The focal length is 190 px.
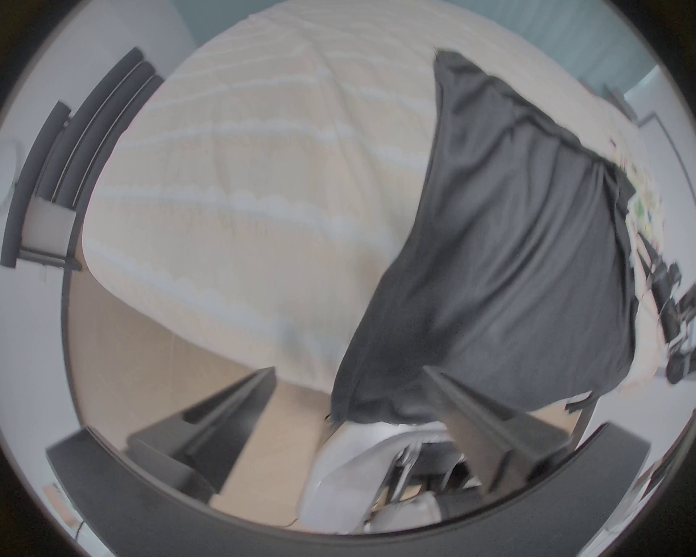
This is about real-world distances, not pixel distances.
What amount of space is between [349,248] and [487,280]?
10.3 centimetres

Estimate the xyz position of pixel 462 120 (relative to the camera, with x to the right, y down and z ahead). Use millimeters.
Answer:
(112, -153, 131)

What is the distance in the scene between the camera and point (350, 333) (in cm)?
11.8

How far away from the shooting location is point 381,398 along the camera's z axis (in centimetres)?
11.6

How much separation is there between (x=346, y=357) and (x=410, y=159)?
6.00 inches

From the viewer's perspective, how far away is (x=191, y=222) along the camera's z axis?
12.4 centimetres

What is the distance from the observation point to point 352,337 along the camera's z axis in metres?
0.118

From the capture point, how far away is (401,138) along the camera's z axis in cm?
13.0

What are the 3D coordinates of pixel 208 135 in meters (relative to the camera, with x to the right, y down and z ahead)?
(-0.137, -0.141, 0.130)

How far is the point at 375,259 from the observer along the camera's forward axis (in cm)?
12.1

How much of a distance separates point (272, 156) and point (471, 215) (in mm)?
160

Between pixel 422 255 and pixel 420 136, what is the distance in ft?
0.350

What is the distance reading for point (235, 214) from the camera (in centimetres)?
12.4

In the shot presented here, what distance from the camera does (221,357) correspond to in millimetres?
126

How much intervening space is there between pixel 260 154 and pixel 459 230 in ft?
0.539

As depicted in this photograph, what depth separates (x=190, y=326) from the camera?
0.122 metres

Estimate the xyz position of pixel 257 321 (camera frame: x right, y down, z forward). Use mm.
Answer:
(-61, 30, 119)

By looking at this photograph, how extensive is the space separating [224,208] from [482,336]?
21.5 cm
